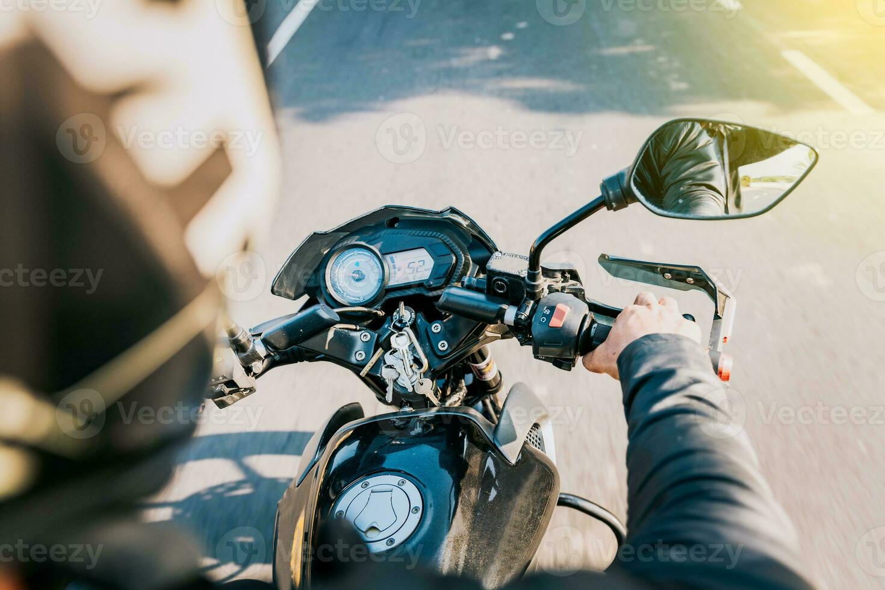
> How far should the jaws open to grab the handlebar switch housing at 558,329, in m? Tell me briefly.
Close to 0.050 m.
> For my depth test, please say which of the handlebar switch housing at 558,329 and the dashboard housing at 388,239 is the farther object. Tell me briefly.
The dashboard housing, by depth.
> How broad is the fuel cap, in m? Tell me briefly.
0.082 m wide.
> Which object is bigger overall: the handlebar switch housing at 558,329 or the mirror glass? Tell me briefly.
The mirror glass wins.
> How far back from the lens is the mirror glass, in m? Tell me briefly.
Roughly 0.689 m from the viewpoint.
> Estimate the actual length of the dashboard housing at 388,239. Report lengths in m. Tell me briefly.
Best guess, 0.253 m.
